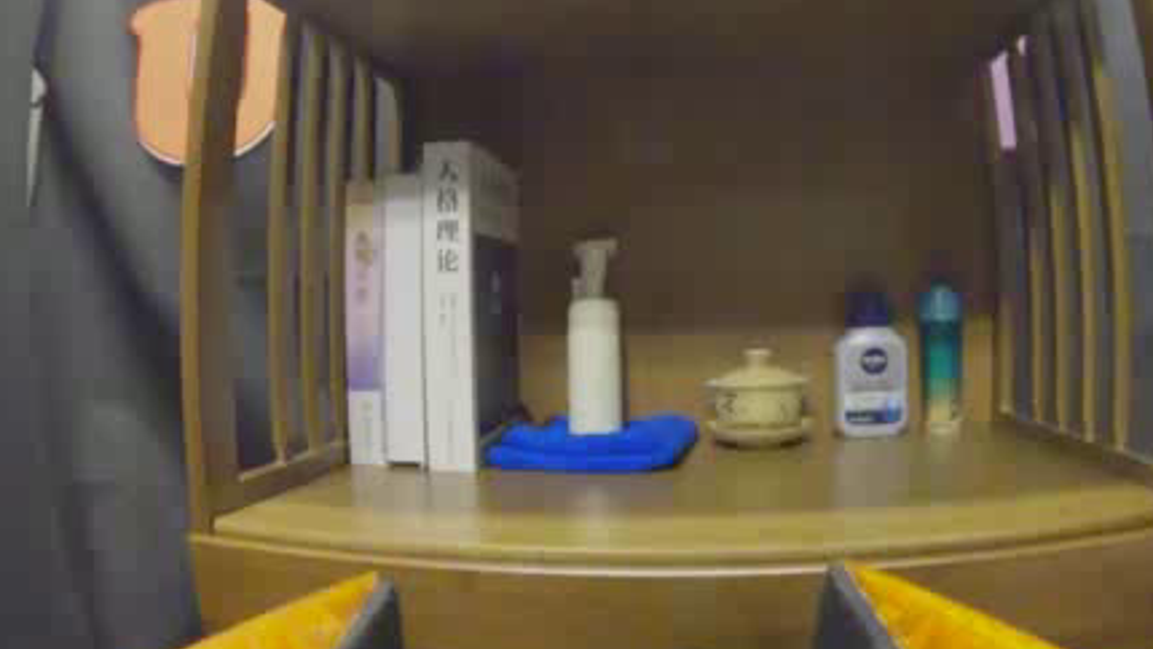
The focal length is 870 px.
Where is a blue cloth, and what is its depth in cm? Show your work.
Pixel: (652, 438)
Opposite edges: (486, 451), (692, 441)
Apparent size = √((692 − 486)² + (451 − 441)²) = 206 px
Physical size ≈ 15.2 cm
Distance = focal length × physical size ÷ apparent size = 870 × 15.2 ÷ 206 = 64.2 cm
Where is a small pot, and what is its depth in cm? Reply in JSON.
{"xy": [760, 392], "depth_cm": 66.3}
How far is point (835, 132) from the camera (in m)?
0.75
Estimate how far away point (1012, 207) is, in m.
0.67
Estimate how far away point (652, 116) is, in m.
0.77
